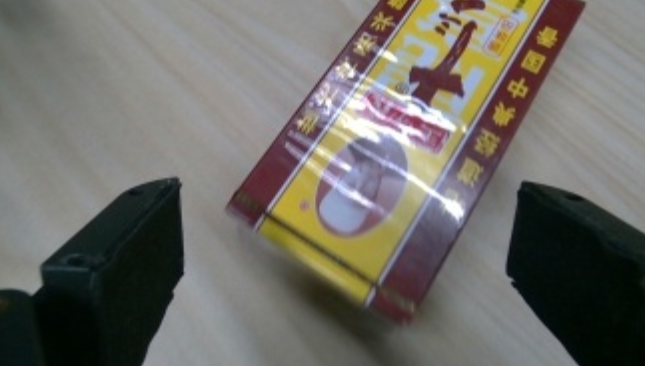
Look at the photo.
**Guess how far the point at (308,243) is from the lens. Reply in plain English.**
The distance from the camera to the point at (308,243) is 121 millimeters.

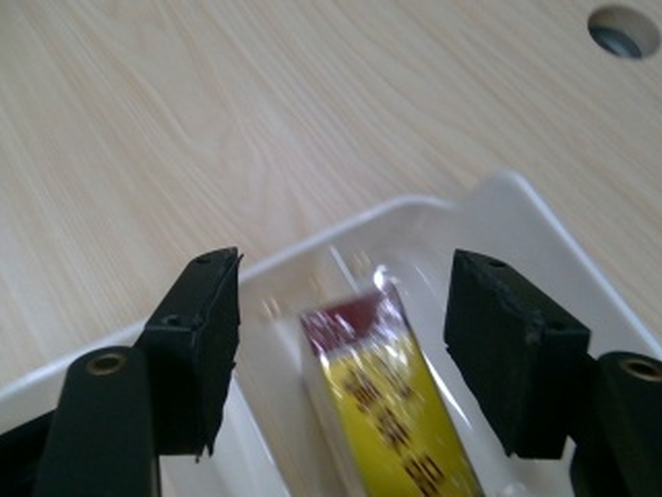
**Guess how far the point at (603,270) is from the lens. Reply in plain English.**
The distance from the camera to the point at (603,270) is 255 millimeters.

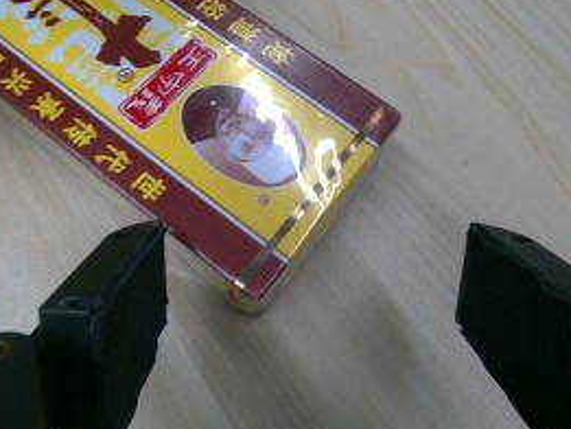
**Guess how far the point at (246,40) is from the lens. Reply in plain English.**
The distance from the camera to the point at (246,40) is 123 millimeters.

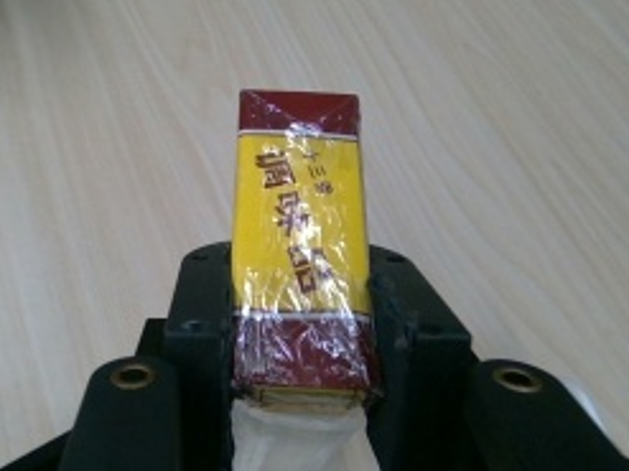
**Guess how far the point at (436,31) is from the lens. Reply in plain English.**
The distance from the camera to the point at (436,31) is 387 millimeters.

